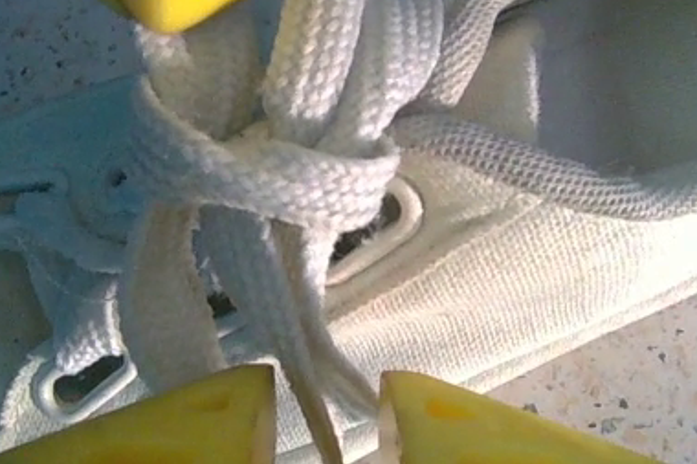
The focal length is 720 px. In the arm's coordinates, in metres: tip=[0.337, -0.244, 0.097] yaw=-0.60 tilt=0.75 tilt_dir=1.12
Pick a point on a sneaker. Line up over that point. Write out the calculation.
Sneaker: pixel (646, 202)
Going straight down, the gripper lands at: (326, 409)
Error right in the image ≈ 0.044 m
Error up in the image ≈ 0.028 m
Image right, in the arm's axes = (cos(yaw), sin(yaw)) = (cos(-0.60), sin(-0.60)) = (0.825, -0.565)
Image up, in the arm's axes = (-sin(yaw), cos(yaw)) = (0.565, 0.825)
Move = error right × image right + error up × image up = 0.044 × (0.825, -0.565) + 0.028 × (0.565, 0.825) = (0.052, -0.002) m
Goal = tip + move = (0.337, -0.244) + (0.052, -0.002) = (0.389, -0.246) m
Distance to move = √(0.052² + (-0.002)²) = 0.052 m
Lined up to begin with (within 0.02 m)? 0.052 ≥ 0.02, so no
